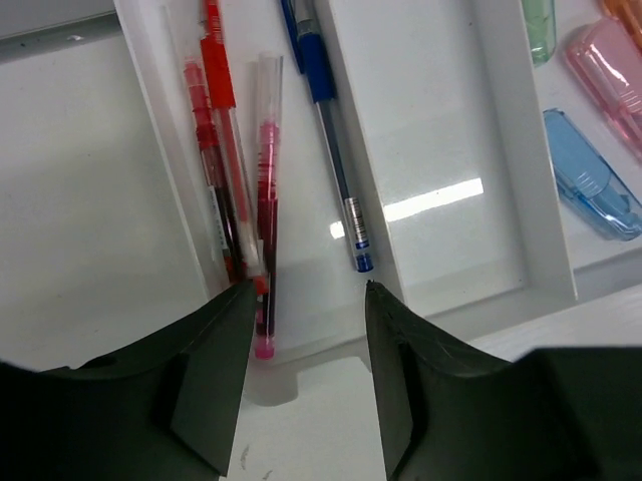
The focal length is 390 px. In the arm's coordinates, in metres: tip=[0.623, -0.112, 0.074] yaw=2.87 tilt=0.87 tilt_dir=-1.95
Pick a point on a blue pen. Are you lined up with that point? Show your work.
Blue pen: pixel (308, 47)
Where the gripper would land if it went straight down: (299, 277)
Error right in the image ≈ 0.004 m
Error up in the image ≈ 0.107 m
Image right, in the arm's axes = (cos(yaw), sin(yaw)) = (cos(2.87), sin(2.87)) = (-0.963, 0.268)
Image up, in the arm's axes = (-sin(yaw), cos(yaw)) = (-0.268, -0.963)
Move = error right · image right + error up · image up = 0.004 · (-0.963, 0.268) + 0.107 · (-0.268, -0.963) = (-0.033, -0.102) m
Target = tip + move = (0.623, -0.112) + (-0.033, -0.102) = (0.590, -0.214) m
Distance to move = √((-0.033)² + (-0.102)²) = 0.107 m
Lined up (within 0.02 m)? 0.107 ≥ 0.02, so no
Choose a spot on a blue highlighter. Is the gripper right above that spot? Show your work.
Blue highlighter: pixel (589, 185)
Where the gripper would land if it went straight down: (299, 277)
Error right in the image ≈ 0.147 m
Error up in the image ≈ 0.044 m
Image right, in the arm's axes = (cos(yaw), sin(yaw)) = (cos(2.87), sin(2.87)) = (-0.963, 0.268)
Image up, in the arm's axes = (-sin(yaw), cos(yaw)) = (-0.268, -0.963)
Move = error right · image right + error up · image up = 0.147 · (-0.963, 0.268) + 0.044 · (-0.268, -0.963) = (-0.153, -0.003) m
Target = tip + move = (0.623, -0.112) + (-0.153, -0.003) = (0.470, -0.115) m
Distance to move = √((-0.153)² + (-0.003)²) = 0.153 m
Lined up (within 0.02 m)? 0.153 ≥ 0.02, so no
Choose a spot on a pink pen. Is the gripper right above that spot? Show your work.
Pink pen: pixel (271, 64)
Where the gripper would land if it went straight down: (299, 277)
Error right in the image ≈ -0.013 m
Error up in the image ≈ 0.101 m
Image right, in the arm's axes = (cos(yaw), sin(yaw)) = (cos(2.87), sin(2.87)) = (-0.963, 0.268)
Image up, in the arm's axes = (-sin(yaw), cos(yaw)) = (-0.268, -0.963)
Move = error right · image right + error up · image up = -0.013 · (-0.963, 0.268) + 0.101 · (-0.268, -0.963) = (-0.015, -0.101) m
Target = tip + move = (0.623, -0.112) + (-0.015, -0.101) = (0.608, -0.213) m
Distance to move = √((-0.015)² + (-0.101)²) = 0.102 m
Lined up (within 0.02 m)? 0.102 ≥ 0.02, so no
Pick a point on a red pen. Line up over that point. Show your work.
Red pen: pixel (213, 47)
Where the gripper would land if it went straight down: (299, 277)
Error right in the image ≈ -0.039 m
Error up in the image ≈ 0.105 m
Image right, in the arm's axes = (cos(yaw), sin(yaw)) = (cos(2.87), sin(2.87)) = (-0.963, 0.268)
Image up, in the arm's axes = (-sin(yaw), cos(yaw)) = (-0.268, -0.963)
Move = error right · image right + error up · image up = -0.039 · (-0.963, 0.268) + 0.105 · (-0.268, -0.963) = (0.009, -0.112) m
Target = tip + move = (0.623, -0.112) + (0.009, -0.112) = (0.632, -0.224) m
Distance to move = √(0.009² + (-0.112)²) = 0.112 m
Lined up to begin with (within 0.02 m)? 0.112 ≥ 0.02, so no
